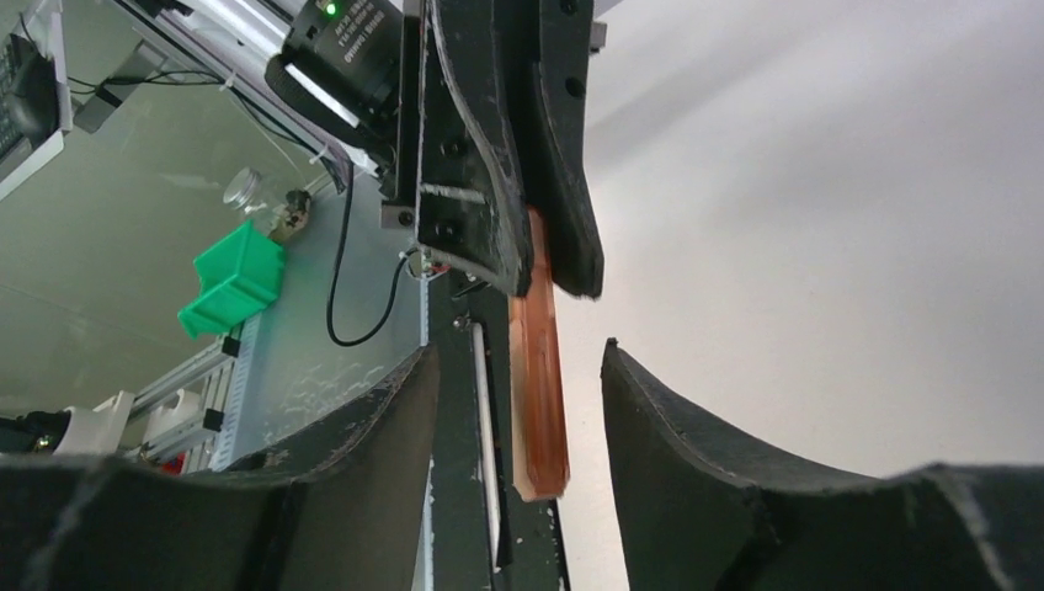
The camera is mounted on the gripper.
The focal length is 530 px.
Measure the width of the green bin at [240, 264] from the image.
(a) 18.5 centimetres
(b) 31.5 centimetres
a
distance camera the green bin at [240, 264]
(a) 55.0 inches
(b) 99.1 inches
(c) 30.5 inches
c
